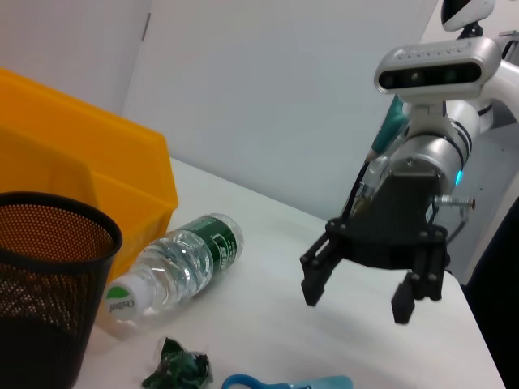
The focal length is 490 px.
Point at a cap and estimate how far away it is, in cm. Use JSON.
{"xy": [128, 296], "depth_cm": 36.2}
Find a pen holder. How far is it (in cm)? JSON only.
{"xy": [60, 243], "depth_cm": 33.0}
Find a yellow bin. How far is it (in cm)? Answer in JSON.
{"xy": [82, 172], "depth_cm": 35.2}
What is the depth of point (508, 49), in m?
1.887
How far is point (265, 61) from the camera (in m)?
0.765
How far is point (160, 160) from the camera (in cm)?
47.9
